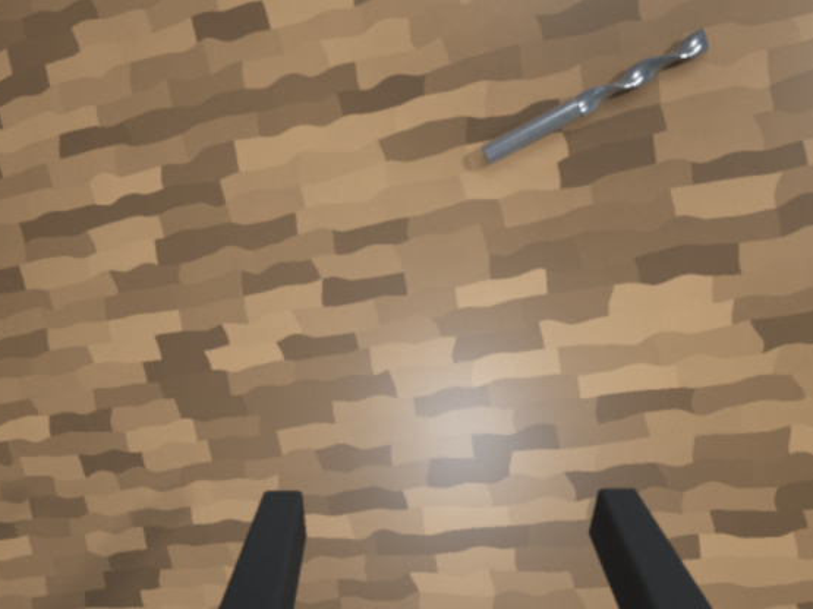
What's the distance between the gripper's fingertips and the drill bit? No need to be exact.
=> 158 mm
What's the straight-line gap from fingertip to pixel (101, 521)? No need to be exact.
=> 250 mm
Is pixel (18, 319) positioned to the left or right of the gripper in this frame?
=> left
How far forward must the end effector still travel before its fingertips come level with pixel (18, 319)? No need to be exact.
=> 164 mm
